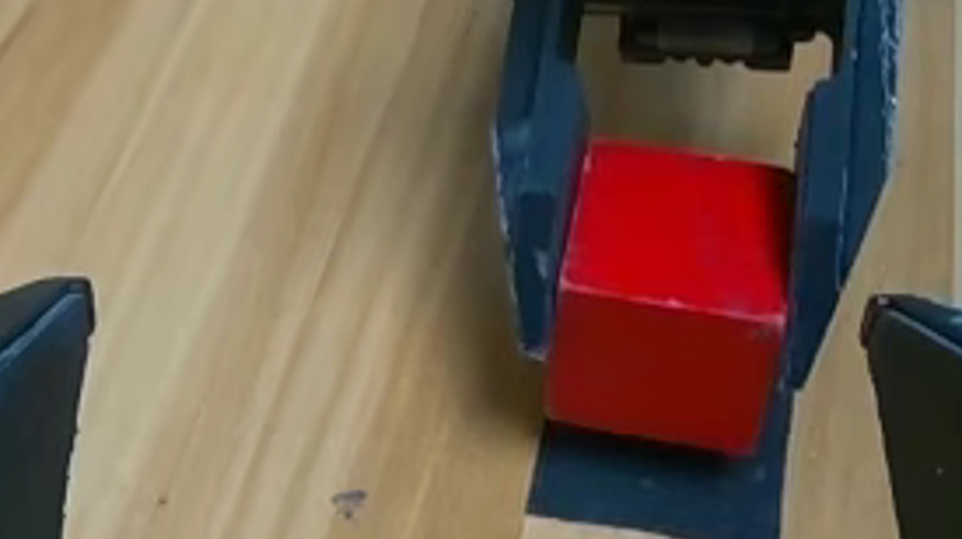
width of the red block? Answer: About 1.5 in
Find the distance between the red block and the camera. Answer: About 9.8 in
